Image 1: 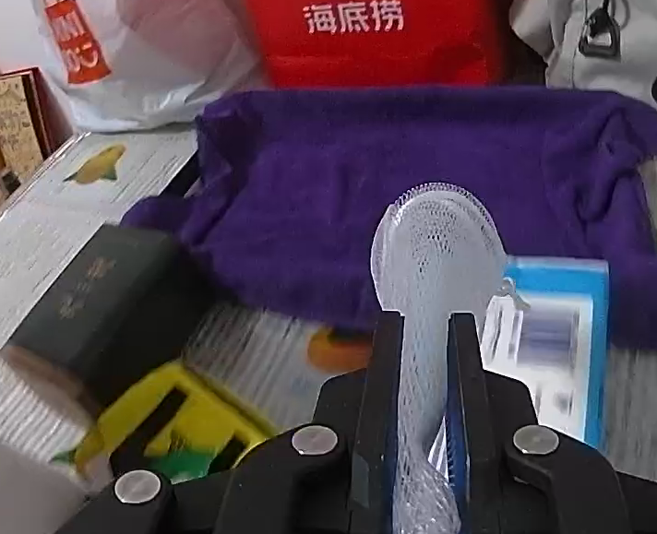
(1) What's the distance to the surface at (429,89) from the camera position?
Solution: about 44 cm
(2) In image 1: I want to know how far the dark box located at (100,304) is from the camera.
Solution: about 31 cm
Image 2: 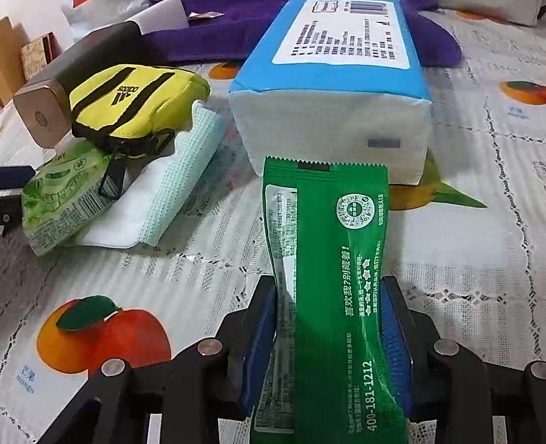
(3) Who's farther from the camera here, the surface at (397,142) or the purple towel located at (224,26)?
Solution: the purple towel located at (224,26)
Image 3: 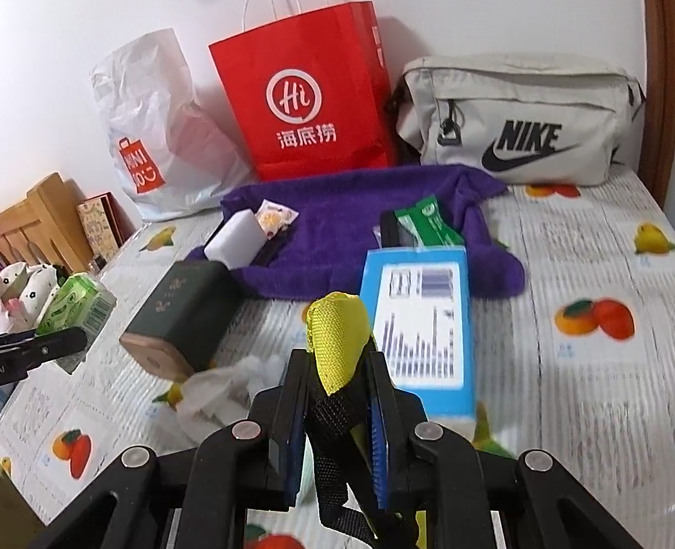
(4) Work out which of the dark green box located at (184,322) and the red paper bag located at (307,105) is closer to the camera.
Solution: the dark green box
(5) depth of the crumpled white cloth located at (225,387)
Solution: about 29 cm
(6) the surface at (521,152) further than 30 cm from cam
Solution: yes
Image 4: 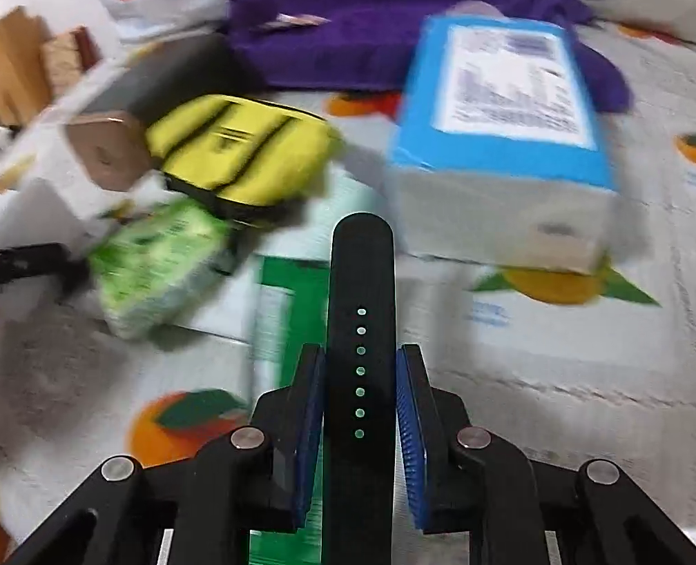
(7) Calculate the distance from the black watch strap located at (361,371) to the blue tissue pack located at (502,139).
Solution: about 10 cm
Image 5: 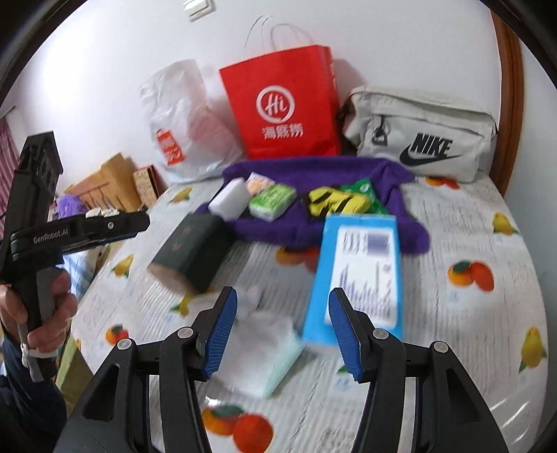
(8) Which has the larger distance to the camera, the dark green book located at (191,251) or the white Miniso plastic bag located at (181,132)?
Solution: the white Miniso plastic bag
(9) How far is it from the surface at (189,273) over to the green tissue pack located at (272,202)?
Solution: about 18 cm
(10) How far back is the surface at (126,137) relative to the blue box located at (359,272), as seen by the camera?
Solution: about 51 cm
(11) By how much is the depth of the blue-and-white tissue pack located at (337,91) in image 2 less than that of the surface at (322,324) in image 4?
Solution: 4 cm
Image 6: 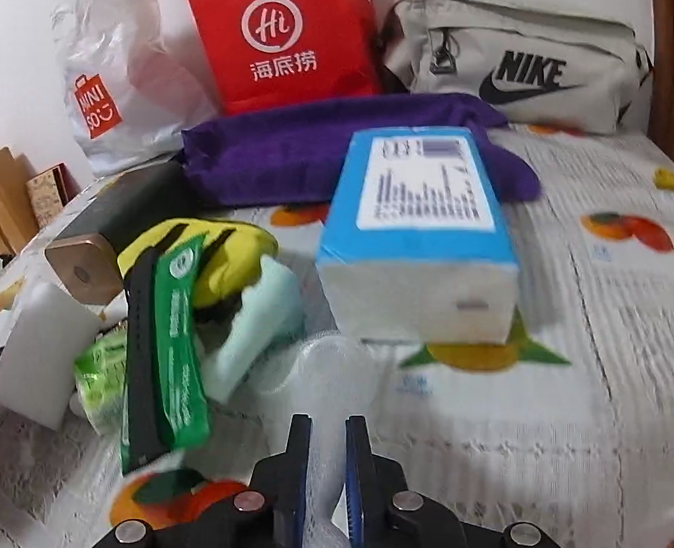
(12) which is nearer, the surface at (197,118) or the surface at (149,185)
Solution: the surface at (149,185)
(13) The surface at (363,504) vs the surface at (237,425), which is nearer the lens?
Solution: the surface at (363,504)
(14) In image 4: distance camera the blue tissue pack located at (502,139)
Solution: about 15 cm
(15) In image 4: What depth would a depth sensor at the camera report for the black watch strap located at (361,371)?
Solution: about 11 cm
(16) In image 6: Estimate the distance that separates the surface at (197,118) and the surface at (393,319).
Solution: about 50 cm
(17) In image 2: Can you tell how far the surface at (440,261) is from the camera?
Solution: about 13 cm
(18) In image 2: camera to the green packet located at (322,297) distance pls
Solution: about 11 cm
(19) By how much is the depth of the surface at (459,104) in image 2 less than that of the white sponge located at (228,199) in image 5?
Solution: 16 cm
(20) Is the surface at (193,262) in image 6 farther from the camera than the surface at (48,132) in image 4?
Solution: no
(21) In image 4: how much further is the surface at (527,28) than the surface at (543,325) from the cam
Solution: about 4 cm
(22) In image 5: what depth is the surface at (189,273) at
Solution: about 26 cm
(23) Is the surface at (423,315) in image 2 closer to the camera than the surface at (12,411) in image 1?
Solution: yes
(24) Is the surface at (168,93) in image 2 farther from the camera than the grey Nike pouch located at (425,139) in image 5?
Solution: no
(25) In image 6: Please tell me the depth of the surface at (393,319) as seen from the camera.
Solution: about 18 cm
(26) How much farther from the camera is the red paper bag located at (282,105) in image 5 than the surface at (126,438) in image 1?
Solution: 13 cm
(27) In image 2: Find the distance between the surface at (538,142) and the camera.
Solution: about 16 cm
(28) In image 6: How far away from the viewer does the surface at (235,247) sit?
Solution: about 20 cm
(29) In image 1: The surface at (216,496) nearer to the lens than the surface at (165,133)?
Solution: yes
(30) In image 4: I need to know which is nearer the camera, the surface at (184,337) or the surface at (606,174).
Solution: the surface at (606,174)
